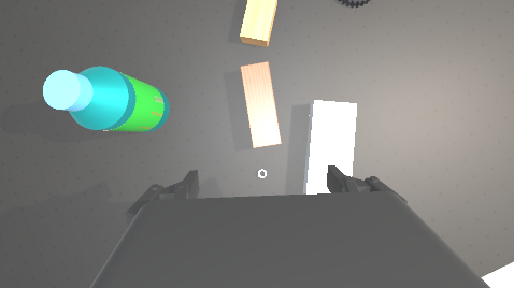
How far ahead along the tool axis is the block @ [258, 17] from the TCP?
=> Approx. 15.6 centimetres
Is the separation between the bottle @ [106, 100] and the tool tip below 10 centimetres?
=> No
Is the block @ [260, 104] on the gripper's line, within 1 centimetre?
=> No
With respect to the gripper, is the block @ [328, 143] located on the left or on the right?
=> Right
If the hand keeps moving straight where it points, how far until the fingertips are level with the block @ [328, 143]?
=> Approx. 8.9 centimetres
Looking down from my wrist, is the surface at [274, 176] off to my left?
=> No
